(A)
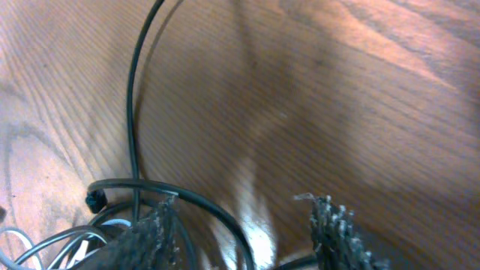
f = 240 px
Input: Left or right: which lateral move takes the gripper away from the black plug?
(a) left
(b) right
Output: (b)
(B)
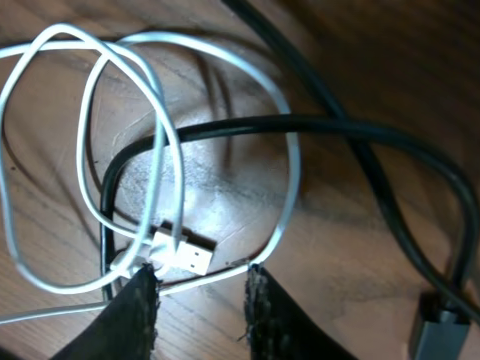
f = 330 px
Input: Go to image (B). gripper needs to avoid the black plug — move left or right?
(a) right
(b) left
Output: (b)
